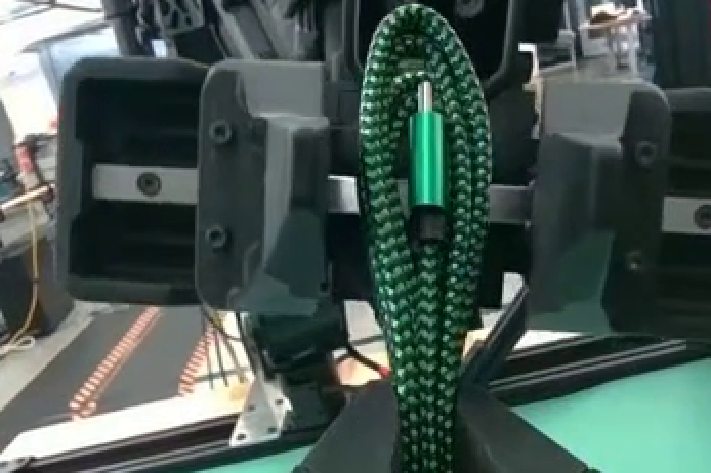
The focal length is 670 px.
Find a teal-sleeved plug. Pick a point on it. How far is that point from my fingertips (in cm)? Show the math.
Where the fingertips would meet: at (426, 411), depth ≈ 11.0 cm
Teal-sleeved plug: at (425, 123), depth ≈ 11.4 cm
Forward = object depth − fingertip depth = 11.4 − 11.0 = 0.4 cm
Right of the fingertips ≈ 0.0 cm
Down from the fingertips ≈ -4.9 cm
Straight-line distance = √(forward² + right² + down²) = √(0.4² + 0.0² + (-4.9)²) = 4.9 cm
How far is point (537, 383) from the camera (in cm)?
63.7
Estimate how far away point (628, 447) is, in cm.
53.7
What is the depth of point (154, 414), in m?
0.80
